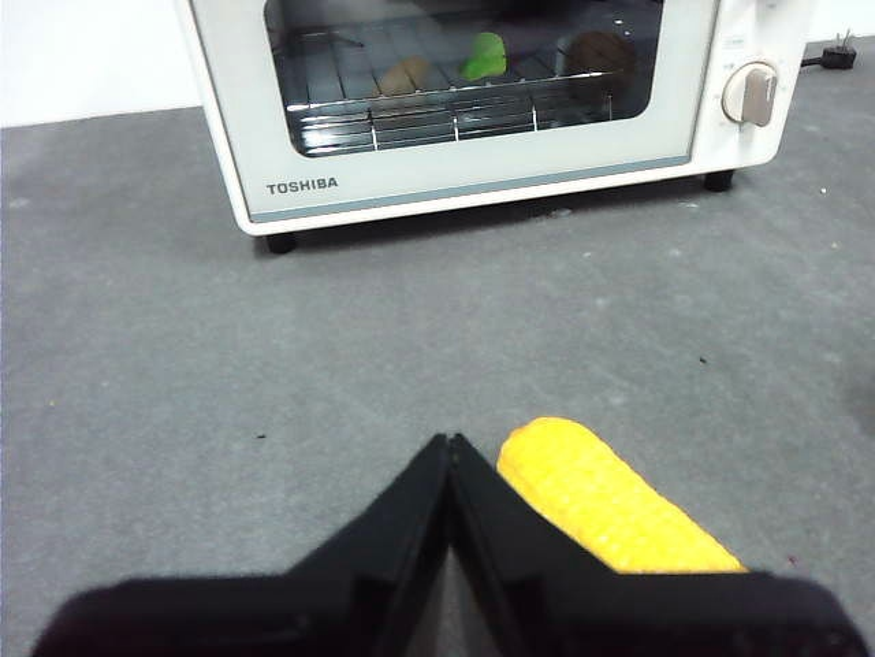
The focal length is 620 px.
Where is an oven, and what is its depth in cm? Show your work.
Pixel: (479, 152)
Edges: (208, 127), (785, 127)
Apparent span = 785 − 208 = 577 px
True span ≈ 36.1 cm
Depth = focal length × true span / apparent span = 620 × 36.1 / 577 = 38.8 cm
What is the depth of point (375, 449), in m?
0.28
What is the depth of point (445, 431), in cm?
28.4
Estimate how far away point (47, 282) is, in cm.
40.3
